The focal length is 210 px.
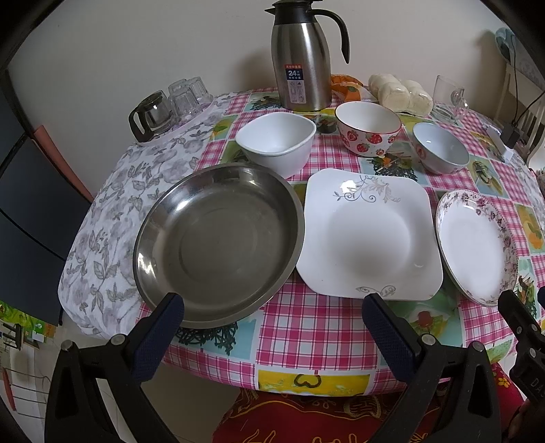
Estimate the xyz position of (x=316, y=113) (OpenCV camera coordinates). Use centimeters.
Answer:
(9.7, -24.0, 41.7)

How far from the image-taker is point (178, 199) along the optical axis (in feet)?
1.012

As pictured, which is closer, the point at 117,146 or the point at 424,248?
the point at 424,248

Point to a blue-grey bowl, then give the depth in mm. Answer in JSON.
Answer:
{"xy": [440, 147], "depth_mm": 280}

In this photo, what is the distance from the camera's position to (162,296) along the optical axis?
0.740 feet

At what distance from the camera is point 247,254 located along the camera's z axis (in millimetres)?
257

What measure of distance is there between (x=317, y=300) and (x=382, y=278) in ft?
0.253

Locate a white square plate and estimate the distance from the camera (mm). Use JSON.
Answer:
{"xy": [369, 235], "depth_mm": 237}

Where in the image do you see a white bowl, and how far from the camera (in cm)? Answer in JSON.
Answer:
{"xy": [277, 143], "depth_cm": 35.5}

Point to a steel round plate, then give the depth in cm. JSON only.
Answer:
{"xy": [217, 244], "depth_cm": 27.2}

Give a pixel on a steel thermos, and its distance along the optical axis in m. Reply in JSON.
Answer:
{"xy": [301, 55], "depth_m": 0.323}

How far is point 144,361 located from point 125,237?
339 mm

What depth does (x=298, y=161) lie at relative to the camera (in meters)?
0.292

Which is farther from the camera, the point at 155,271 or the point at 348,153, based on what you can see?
the point at 348,153

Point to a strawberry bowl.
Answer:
(368,130)

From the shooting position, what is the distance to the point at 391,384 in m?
0.141

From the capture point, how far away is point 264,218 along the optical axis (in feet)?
0.922

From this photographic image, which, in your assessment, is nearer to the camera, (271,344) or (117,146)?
(271,344)

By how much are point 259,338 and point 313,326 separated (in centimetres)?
5.7

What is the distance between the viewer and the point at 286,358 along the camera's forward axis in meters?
0.176

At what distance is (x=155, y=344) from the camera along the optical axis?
0.066m

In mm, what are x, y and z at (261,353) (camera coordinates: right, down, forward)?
(-11, 132, 182)
